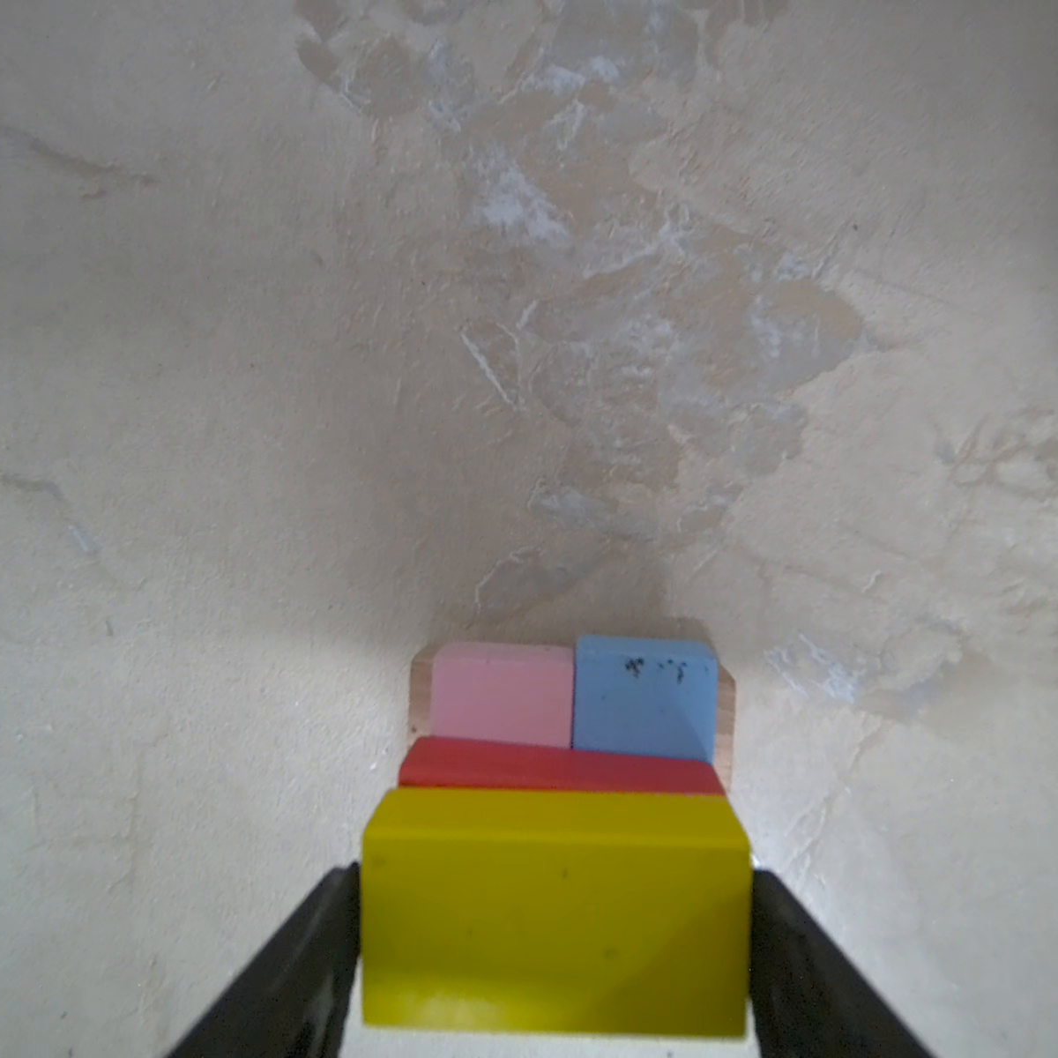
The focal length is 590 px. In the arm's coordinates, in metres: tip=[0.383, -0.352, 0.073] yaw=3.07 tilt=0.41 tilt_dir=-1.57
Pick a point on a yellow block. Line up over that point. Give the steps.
Yellow block: pixel (553, 912)
Spot straight below the gripper: (547, 854)
Gap right in the picture ≈ 0.001 m
Gap up in the picture ≈ -0.007 m
Picture right, in the arm's axes = (cos(yaw), sin(yaw)) = (cos(3.07), sin(3.07)) = (-0.997, 0.072)
Picture up, in the arm's axes = (-sin(yaw), cos(yaw)) = (-0.072, -0.997)
Move = gap right × picture right + gap up × picture up = 0.001 × (-0.997, 0.072) + (-0.007) × (-0.072, -0.997) = (0.000, 0.007) m
Target = tip + move = (0.383, -0.352) + (0.000, 0.007) = (0.383, -0.345) m
Distance to move = √(0.000² + 0.007²) = 0.007 m
Lined up before moving (within 0.02 m)? 0.007 < 0.02, so yes
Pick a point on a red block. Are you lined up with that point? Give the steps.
Red block: pixel (447, 762)
Spot straight below the gripper: (547, 854)
Gap right in the picture ≈ -0.019 m
Gap up in the picture ≈ 0.006 m
Picture right, in the arm's axes = (cos(yaw), sin(yaw)) = (cos(3.07), sin(3.07)) = (-0.997, 0.072)
Picture up, in the arm's axes = (-sin(yaw), cos(yaw)) = (-0.072, -0.997)
Move = gap right × picture right + gap up × picture up = -0.019 × (-0.997, 0.072) + 0.006 × (-0.072, -0.997) = (0.019, -0.007) m
Target = tip + move = (0.383, -0.352) + (0.019, -0.007) = (0.402, -0.359) m
Distance to move = √(0.019² + (-0.007)²) = 0.02025 m
Lined up (within 0.02 m)? 0.02025 ≥ 0.02, so no
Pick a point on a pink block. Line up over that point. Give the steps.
Pink block: pixel (500, 689)
Spot straight below the gripper: (547, 854)
Gap right in the picture ≈ -0.011 m
Gap up in the picture ≈ 0.015 m
Picture right, in the arm's axes = (cos(yaw), sin(yaw)) = (cos(3.07), sin(3.07)) = (-0.997, 0.072)
Picture up, in the arm's axes = (-sin(yaw), cos(yaw)) = (-0.072, -0.997)
Move = gap right × picture right + gap up × picture up = -0.011 × (-0.997, 0.072) + 0.015 × (-0.072, -0.997) = (0.010, -0.016) m
Target = tip + move = (0.383, -0.352) + (0.010, -0.016) = (0.393, -0.368) m
Distance to move = √(0.010² + (-0.016)²) = 0.019 m
Lined up before moving (within 0.02 m)? 0.019 < 0.02, so yes
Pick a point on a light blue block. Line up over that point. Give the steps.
Light blue block: pixel (647, 685)
Spot straight below the gripper: (547, 854)
Gap right in the picture ≈ 0.019 m
Gap up in the picture ≈ 0.016 m
Picture right, in the arm's axes = (cos(yaw), sin(yaw)) = (cos(3.07), sin(3.07)) = (-0.997, 0.072)
Picture up, in the arm's axes = (-sin(yaw), cos(yaw)) = (-0.072, -0.997)
Move = gap right × picture right + gap up × picture up = 0.019 × (-0.997, 0.072) + 0.016 × (-0.072, -0.997) = (-0.020, -0.015) m
Target = tip + move = (0.383, -0.352) + (-0.020, -0.015) = (0.363, -0.367) m
Distance to move = √((-0.020)² + (-0.015)²) = 0.025 m
Lined up before moving (within 0.02 m)? 0.025 ≥ 0.02, so no
